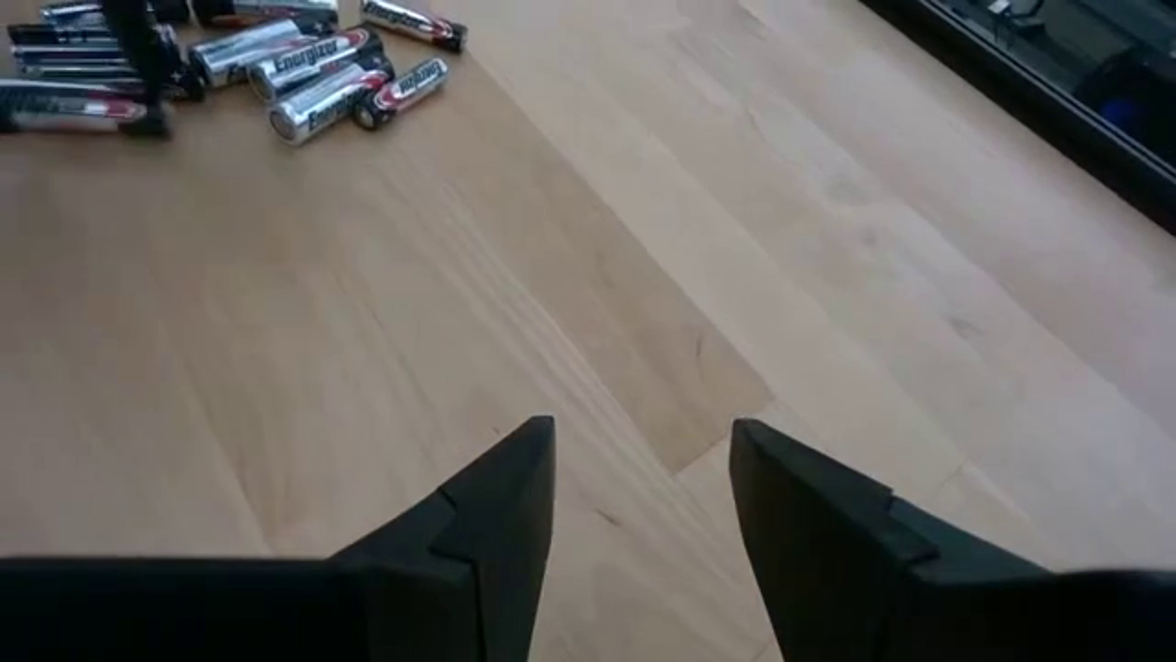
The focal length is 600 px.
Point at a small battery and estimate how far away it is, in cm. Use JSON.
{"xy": [283, 72], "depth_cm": 20.3}
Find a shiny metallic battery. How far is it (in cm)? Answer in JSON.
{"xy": [223, 56], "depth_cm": 19.9}
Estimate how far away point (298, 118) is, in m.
0.19
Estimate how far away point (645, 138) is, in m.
0.25
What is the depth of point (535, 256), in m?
0.20
